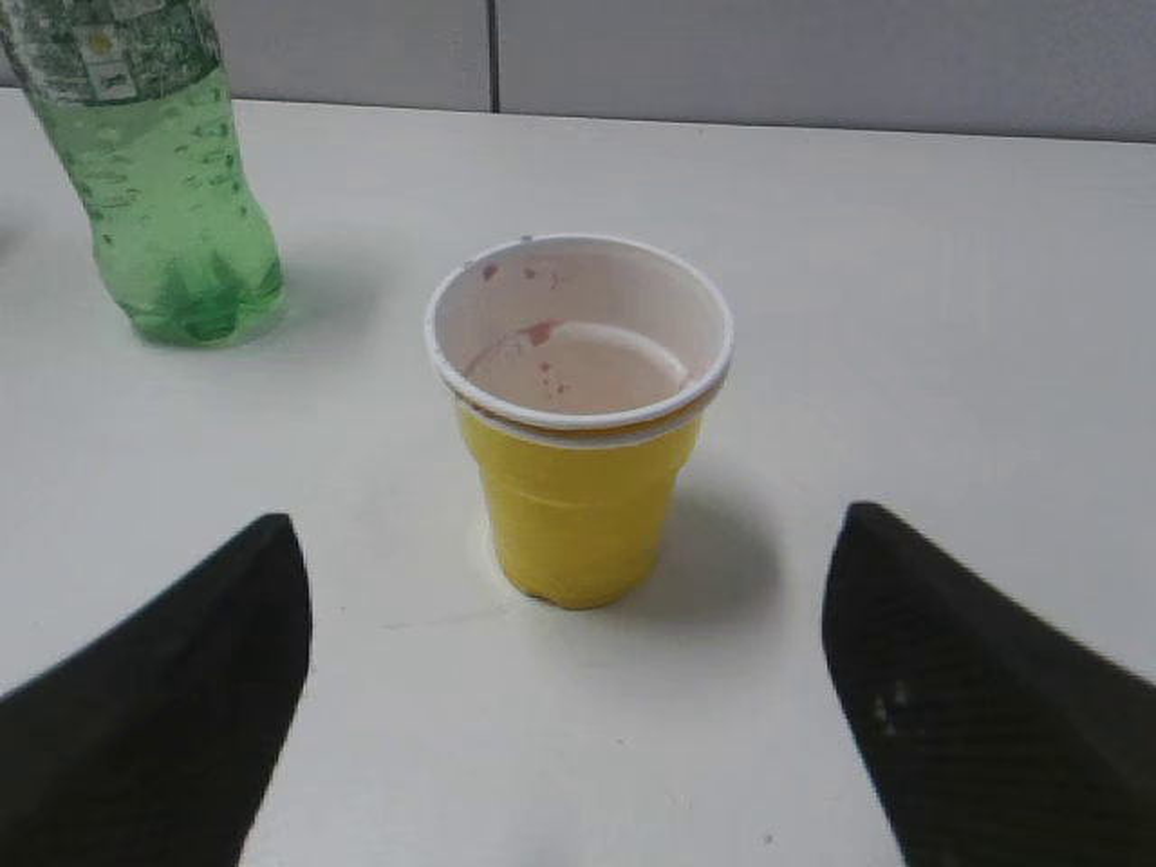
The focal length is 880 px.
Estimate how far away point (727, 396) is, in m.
0.31
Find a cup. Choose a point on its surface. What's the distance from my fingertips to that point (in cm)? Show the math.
Where the fingertips would meet: at (573, 586), depth ≈ 12.1 cm
Cup: at (580, 347), depth ≈ 24.6 cm
Ahead = object depth − fingertip depth = 24.6 − 12.1 = 12.5 cm
Right of the fingertips ≈ 0.1 cm
Down from the fingertips ≈ -4.0 cm
Straight-line distance = √(ahead² + right² + down²) = √(12.5² + 0.1² + (-4.0)²) = 13.1 cm
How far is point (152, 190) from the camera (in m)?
0.28
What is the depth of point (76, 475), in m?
0.28
